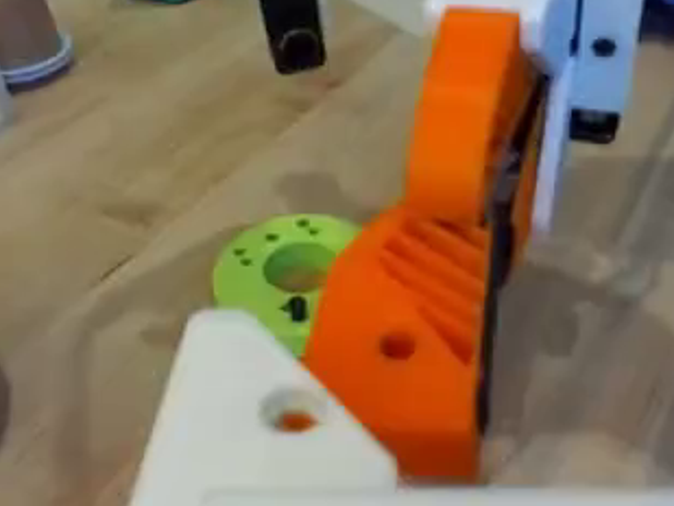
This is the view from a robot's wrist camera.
Looking at point 330,88 and point 474,68, the one further back is point 330,88.
The scene depth at point 55,280 is 43.2 centimetres.
The distance separating point 330,88 and point 408,53 is roughly 7.9 centimetres.
Ranking point 655,334 and point 408,53 by depth, the farther comes out as point 408,53.
The distance from the camera to point 234,221 is 46.1 centimetres.
Point 212,136 has a depth from the camera of 52.9 centimetres.
